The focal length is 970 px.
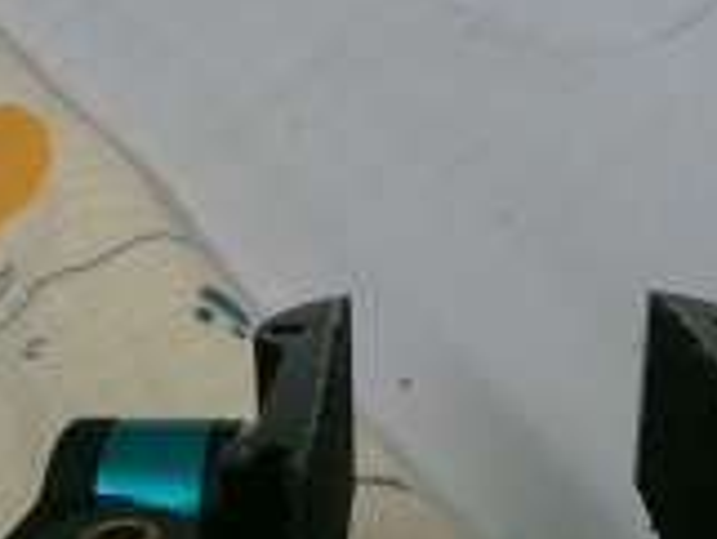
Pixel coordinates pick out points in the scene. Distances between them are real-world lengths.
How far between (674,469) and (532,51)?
4.60 inches

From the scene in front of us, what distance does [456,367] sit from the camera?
0.154 metres

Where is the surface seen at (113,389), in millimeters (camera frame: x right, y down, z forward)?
(-37, 18, 146)

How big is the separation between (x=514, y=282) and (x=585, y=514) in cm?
4.2

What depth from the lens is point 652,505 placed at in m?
0.099

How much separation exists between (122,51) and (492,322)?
0.116m

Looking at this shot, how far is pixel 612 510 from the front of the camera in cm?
13.4

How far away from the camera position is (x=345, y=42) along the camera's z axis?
20.7 cm

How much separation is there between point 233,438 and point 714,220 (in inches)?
4.17

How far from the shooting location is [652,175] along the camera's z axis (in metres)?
0.166

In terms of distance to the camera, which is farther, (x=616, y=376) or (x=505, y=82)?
(x=505, y=82)

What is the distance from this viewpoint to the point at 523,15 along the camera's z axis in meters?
0.198

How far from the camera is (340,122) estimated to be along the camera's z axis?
194 millimetres

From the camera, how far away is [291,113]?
19.9 centimetres

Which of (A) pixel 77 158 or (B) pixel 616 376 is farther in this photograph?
(A) pixel 77 158

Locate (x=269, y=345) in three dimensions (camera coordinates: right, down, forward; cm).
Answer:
(-0.8, 0.7, 9.3)

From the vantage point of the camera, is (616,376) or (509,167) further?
(509,167)

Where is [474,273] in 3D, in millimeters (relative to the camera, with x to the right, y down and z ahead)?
(20, 1, 164)

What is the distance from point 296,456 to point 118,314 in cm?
9.3

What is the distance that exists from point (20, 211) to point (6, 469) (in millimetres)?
46

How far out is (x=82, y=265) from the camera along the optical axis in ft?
0.540
